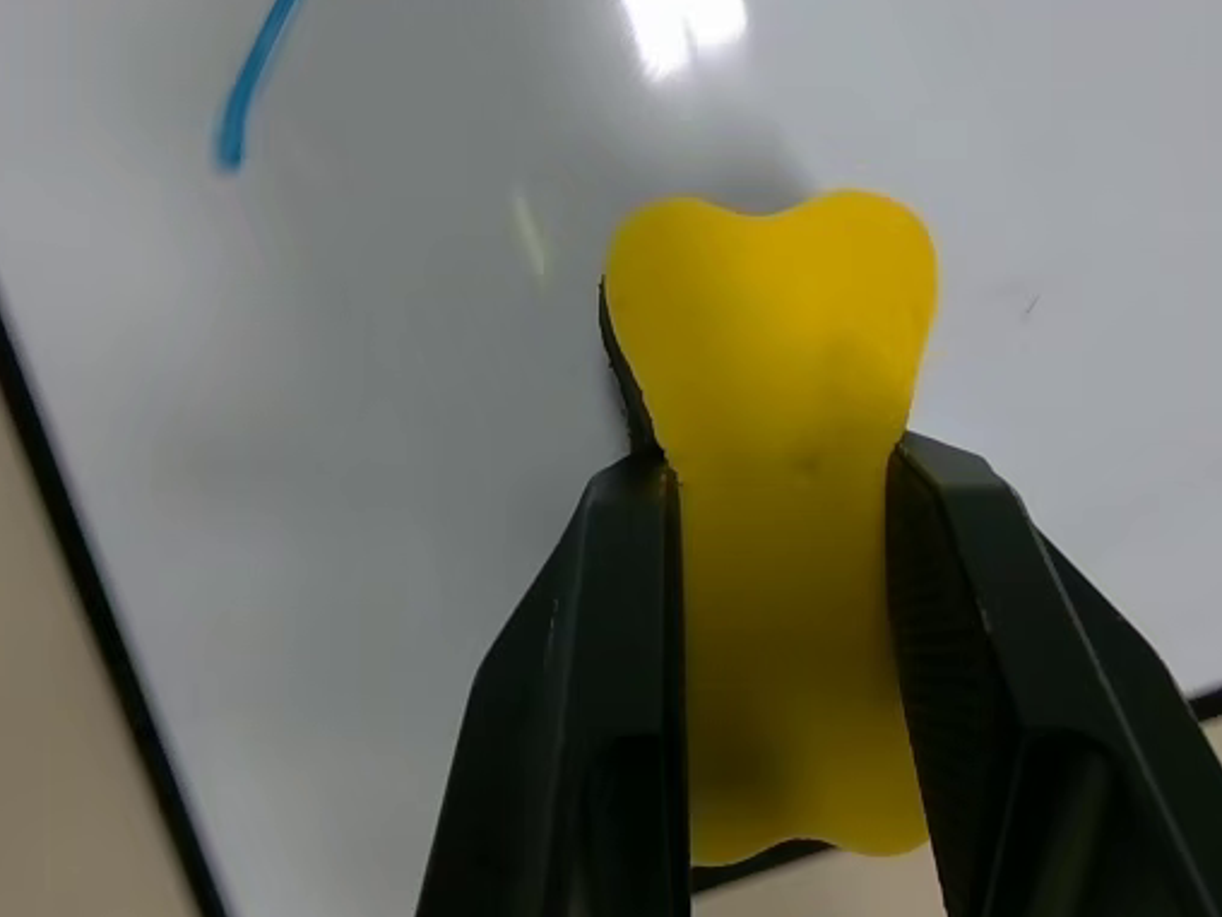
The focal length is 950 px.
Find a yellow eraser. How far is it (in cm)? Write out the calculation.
Position in the image: (770, 335)
Endpoints: (768, 217), (787, 835)
Apparent span = sqrt((787 - 768)^2 + (835 - 217)^2) = 618 px
Actual span ≈ 5.9 cm
Depth = focal length * actual span / apparent span = 950 * 5.9 / 618 = 9.1 cm
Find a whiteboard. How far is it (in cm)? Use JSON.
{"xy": [886, 15], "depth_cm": 12.8}
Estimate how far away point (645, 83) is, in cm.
12.6
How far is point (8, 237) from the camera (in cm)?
12.0
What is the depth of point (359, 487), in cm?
12.7
